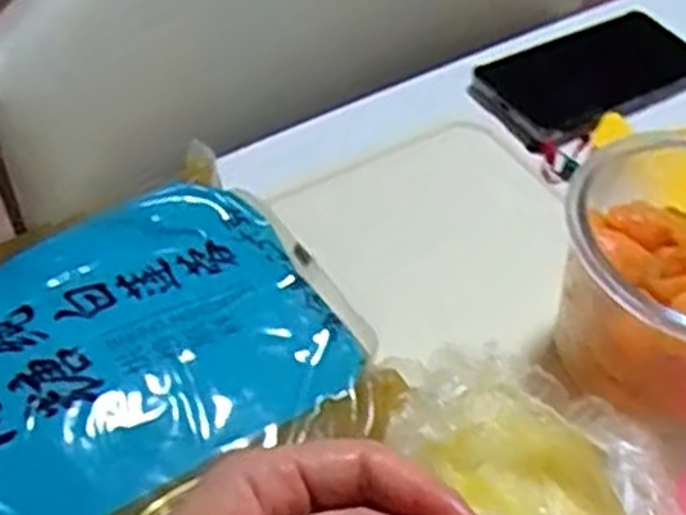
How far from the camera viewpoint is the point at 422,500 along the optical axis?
0.303 m

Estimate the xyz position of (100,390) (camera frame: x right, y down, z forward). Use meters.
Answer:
(-0.100, 0.054, 0.397)

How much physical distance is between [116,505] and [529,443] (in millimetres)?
181

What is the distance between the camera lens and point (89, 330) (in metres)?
0.413

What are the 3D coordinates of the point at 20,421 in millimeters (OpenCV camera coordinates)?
(-127, 65, 383)

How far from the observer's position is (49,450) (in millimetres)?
381

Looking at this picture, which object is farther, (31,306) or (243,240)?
(243,240)

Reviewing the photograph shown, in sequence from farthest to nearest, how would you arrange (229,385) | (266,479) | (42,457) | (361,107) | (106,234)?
(361,107), (106,234), (229,385), (42,457), (266,479)

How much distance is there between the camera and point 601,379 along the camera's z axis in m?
0.474

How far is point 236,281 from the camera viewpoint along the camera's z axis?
456 millimetres

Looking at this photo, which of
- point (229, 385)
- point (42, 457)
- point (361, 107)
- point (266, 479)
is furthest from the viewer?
point (361, 107)

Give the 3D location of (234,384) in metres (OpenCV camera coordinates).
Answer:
(-0.047, 0.055, 0.421)

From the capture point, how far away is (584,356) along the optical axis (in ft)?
1.544

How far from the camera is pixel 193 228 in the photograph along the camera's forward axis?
1.564ft

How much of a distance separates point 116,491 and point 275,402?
7.6 cm

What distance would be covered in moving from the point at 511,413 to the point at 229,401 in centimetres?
12.5

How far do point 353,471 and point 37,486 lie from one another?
0.136m

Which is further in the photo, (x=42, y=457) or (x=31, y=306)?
(x=31, y=306)

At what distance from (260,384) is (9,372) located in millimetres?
104

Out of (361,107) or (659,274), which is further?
(361,107)

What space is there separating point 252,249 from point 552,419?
0.162 metres

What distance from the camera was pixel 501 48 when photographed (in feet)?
2.142

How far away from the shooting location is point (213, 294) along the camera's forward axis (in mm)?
446
